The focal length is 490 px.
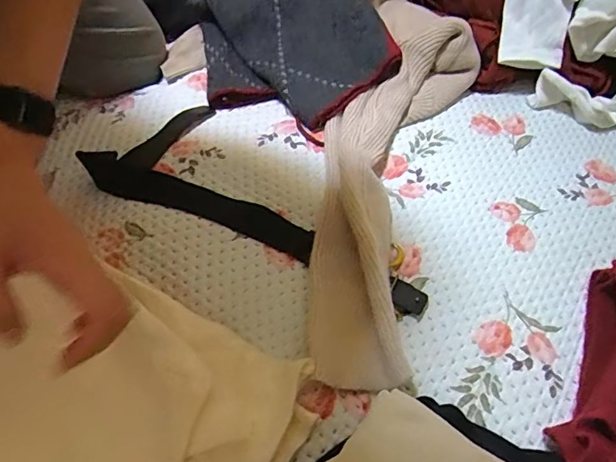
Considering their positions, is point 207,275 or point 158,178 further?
point 158,178

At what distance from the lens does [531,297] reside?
0.48m

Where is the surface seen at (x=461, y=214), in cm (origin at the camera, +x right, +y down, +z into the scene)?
(17.5, -1.9, 54.8)

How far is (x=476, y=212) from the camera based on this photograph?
1.795 ft

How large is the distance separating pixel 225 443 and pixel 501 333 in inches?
10.47

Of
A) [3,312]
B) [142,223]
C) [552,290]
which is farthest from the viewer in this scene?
[142,223]

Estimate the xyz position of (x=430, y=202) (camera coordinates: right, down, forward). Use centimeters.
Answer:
(14.2, -3.3, 55.7)

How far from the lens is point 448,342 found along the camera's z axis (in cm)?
46.2

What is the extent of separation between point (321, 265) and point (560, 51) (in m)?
0.45

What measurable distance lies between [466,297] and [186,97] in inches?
17.63

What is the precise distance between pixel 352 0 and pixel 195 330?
48.1cm

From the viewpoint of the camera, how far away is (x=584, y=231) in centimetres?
53.0

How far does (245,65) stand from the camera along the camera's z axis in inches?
26.19

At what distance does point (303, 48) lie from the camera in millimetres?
650

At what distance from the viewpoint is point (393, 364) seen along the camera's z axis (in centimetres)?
42.7

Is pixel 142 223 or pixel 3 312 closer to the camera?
pixel 3 312

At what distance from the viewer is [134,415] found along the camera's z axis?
39.1cm

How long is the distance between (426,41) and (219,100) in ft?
0.91

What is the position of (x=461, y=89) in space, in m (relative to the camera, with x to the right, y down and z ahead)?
(0.208, -0.192, 0.647)

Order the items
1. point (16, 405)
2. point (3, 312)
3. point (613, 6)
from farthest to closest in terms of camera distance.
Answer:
point (613, 6) → point (16, 405) → point (3, 312)

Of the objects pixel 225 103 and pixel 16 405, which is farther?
pixel 225 103

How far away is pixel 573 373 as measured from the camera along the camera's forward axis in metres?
0.44

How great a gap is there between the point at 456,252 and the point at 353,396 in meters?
0.19
